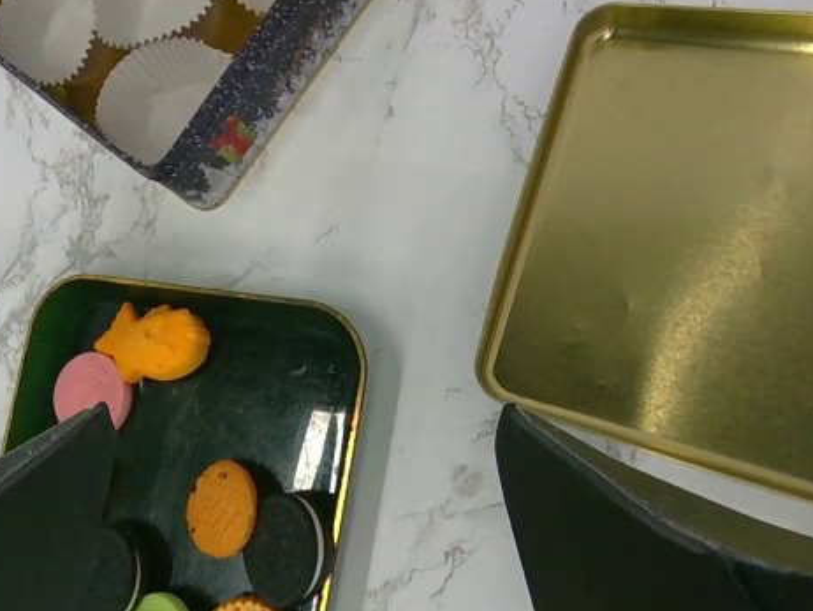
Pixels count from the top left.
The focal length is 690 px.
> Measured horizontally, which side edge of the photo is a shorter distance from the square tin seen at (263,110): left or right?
left
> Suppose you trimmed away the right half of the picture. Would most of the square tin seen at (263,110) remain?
yes
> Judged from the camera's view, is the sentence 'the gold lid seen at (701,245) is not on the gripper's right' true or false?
false
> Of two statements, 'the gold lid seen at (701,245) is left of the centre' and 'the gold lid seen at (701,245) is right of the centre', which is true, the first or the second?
the second
